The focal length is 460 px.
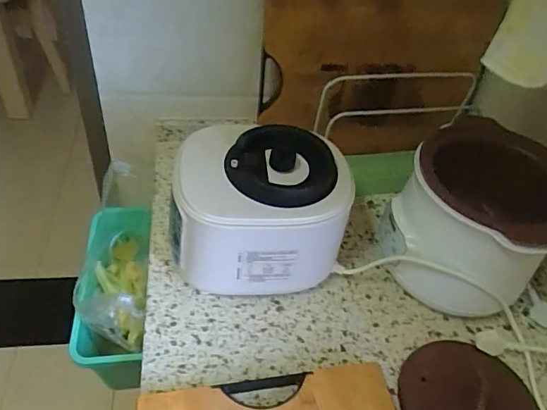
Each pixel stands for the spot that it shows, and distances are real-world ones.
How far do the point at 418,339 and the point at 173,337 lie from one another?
330 mm

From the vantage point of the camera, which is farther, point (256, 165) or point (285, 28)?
point (285, 28)

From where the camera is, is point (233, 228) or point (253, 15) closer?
point (233, 228)

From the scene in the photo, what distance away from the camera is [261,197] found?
1.795 ft

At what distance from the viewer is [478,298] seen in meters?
0.618

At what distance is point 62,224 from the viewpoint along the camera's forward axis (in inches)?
81.26

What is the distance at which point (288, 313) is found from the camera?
643mm

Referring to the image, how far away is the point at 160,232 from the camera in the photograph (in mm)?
718

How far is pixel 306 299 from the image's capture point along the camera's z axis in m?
0.662

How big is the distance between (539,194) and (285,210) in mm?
306

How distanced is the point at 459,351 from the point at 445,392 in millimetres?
76

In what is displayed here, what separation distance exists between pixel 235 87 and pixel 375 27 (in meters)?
0.260

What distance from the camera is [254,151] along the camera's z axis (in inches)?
23.58

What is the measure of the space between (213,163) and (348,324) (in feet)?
0.973

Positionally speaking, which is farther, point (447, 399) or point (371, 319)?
point (371, 319)

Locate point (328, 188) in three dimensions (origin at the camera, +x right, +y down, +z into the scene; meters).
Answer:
(0.068, -0.021, 0.576)

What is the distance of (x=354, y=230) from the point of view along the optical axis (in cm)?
76.3

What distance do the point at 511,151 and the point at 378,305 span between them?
0.272 metres

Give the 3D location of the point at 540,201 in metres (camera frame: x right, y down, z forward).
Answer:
(0.318, -0.005, 0.562)

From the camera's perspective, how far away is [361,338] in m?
0.628

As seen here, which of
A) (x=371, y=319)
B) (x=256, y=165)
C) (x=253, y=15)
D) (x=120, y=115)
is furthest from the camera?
(x=120, y=115)

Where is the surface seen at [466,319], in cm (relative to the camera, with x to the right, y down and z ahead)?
(27.3, 16.2, 66.2)

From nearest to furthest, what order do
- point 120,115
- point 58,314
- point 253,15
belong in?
point 253,15, point 120,115, point 58,314
